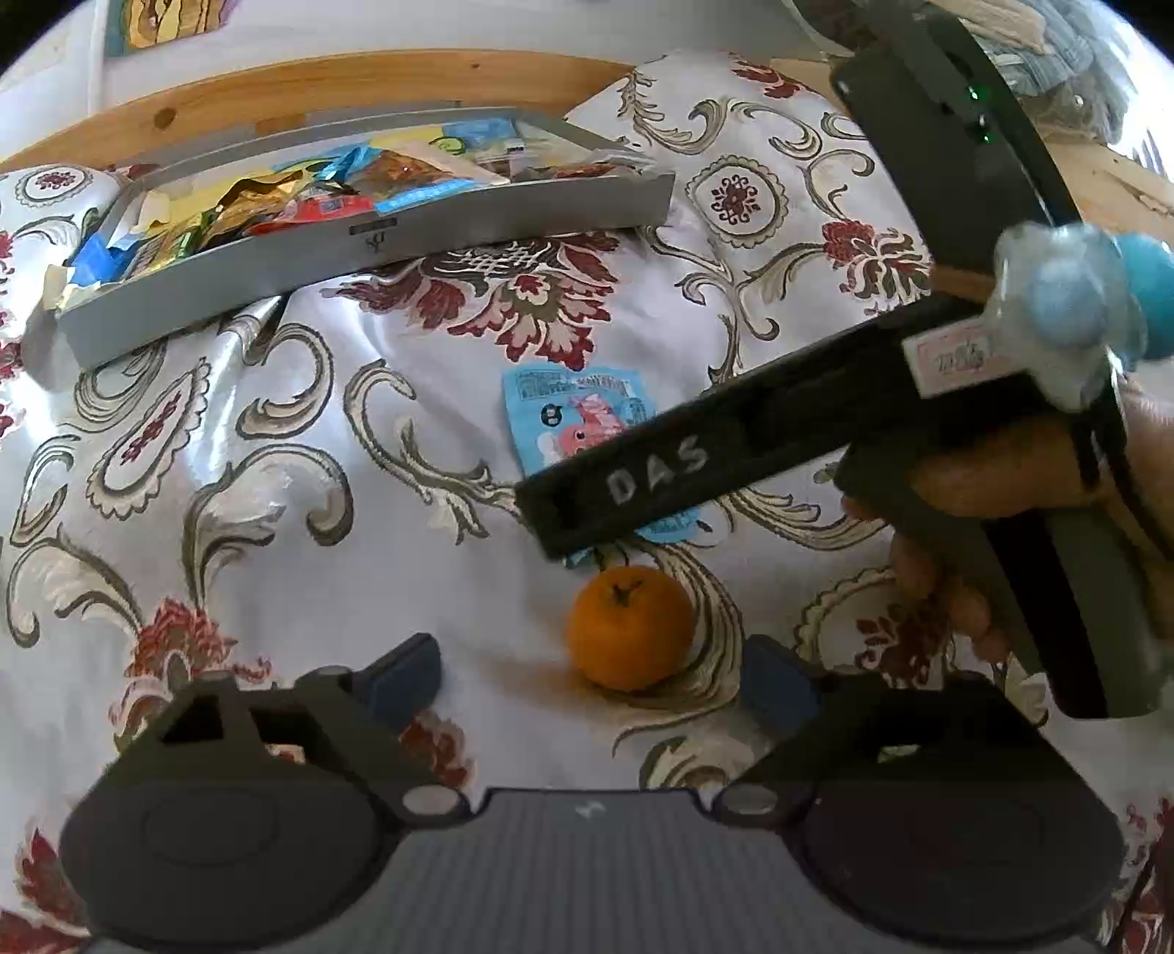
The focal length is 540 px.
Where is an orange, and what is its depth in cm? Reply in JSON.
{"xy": [630, 627], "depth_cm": 14.4}
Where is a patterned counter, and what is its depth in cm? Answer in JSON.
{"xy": [293, 439], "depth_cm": 16.9}
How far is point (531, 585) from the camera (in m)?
0.177
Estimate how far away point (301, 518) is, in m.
0.163
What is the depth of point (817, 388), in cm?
10.2
